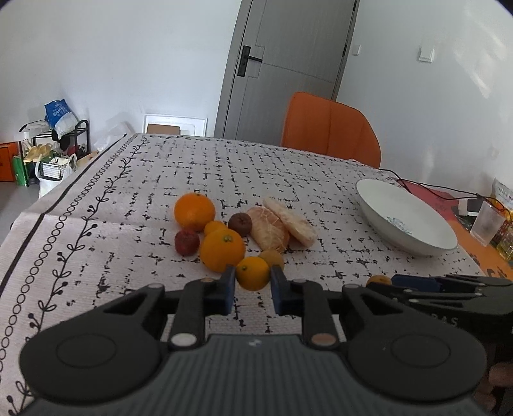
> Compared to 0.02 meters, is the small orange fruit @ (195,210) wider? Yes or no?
yes
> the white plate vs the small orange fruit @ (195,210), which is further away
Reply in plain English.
As for the white plate and the small orange fruit @ (195,210), the farther away is the white plate.
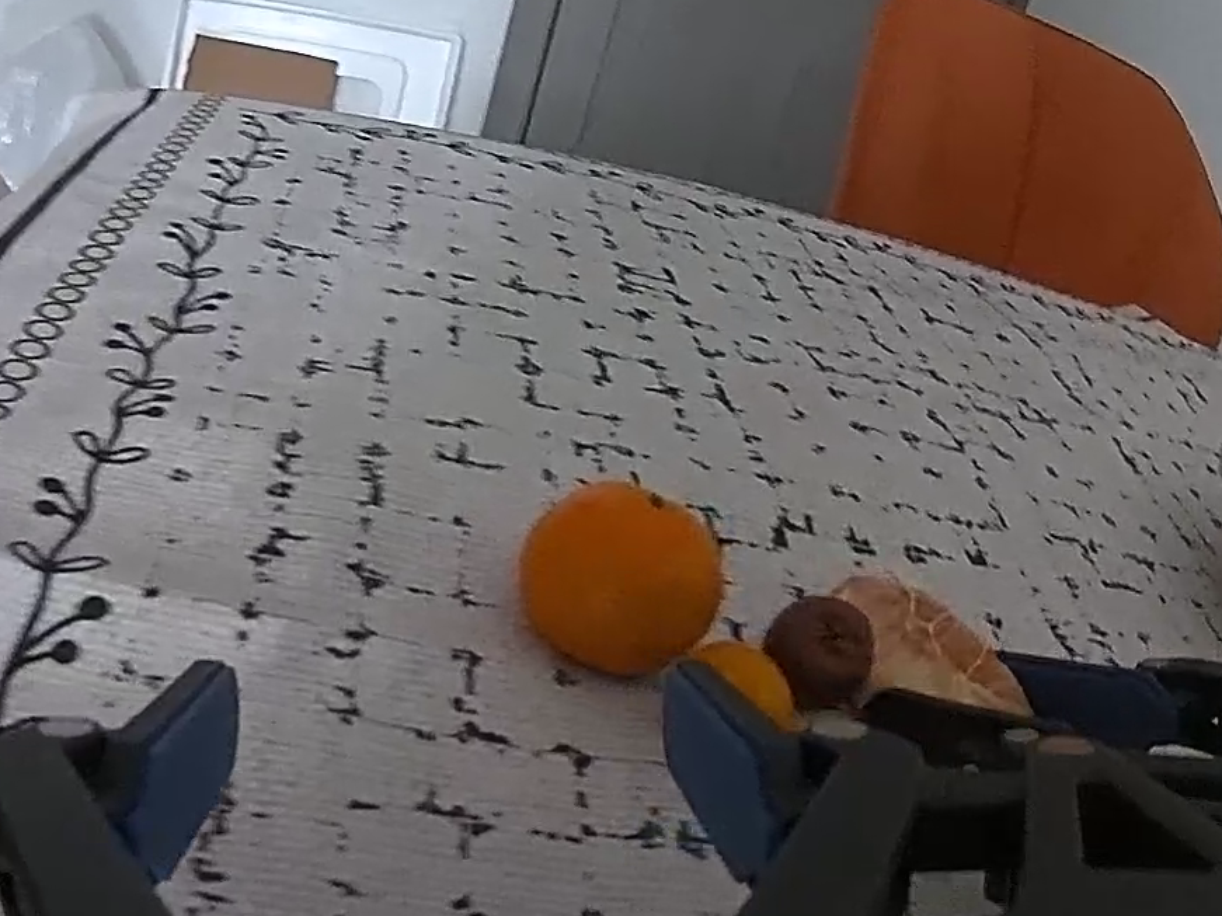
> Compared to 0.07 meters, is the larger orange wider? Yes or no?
no
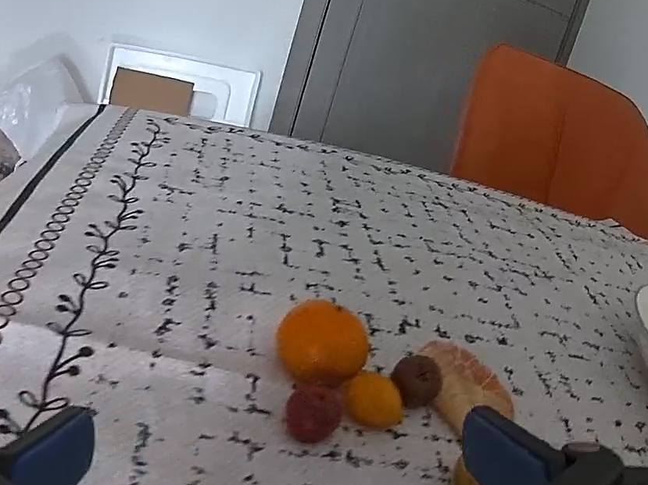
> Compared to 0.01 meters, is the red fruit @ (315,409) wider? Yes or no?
yes
